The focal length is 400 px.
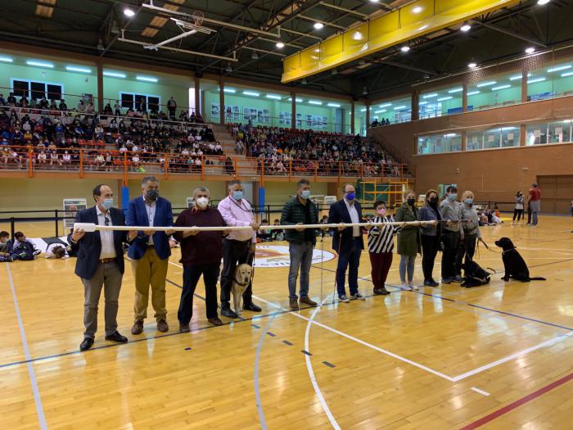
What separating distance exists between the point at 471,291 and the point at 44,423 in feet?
21.1

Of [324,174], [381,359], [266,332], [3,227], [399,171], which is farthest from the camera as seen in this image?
[399,171]

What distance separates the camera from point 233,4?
2069 centimetres

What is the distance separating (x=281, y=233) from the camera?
1423cm

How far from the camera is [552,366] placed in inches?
158

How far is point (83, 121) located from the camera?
22.2 meters

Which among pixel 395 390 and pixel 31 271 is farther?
pixel 31 271

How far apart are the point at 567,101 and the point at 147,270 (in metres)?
25.3

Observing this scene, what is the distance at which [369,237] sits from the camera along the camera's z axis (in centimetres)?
662

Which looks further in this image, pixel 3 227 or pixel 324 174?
pixel 324 174

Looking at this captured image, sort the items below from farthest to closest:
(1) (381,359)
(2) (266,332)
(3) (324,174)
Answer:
1. (3) (324,174)
2. (2) (266,332)
3. (1) (381,359)

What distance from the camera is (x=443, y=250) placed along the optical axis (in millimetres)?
7711

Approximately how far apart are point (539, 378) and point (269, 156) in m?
23.1

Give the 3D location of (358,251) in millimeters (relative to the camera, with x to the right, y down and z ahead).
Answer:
(1133, 563, 6289)

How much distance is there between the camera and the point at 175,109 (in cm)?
2802

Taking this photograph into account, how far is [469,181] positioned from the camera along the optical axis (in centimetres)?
2747

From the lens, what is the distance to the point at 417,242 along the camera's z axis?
6957mm

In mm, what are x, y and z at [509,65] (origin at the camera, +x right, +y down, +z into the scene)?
(13831, -9288, 24938)

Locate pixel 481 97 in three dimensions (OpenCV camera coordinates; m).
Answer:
(13.10, -7.85, 26.98)

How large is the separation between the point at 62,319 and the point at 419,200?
23.1 metres

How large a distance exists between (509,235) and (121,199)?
1724cm

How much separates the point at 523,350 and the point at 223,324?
352 cm

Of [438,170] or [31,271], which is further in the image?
[438,170]
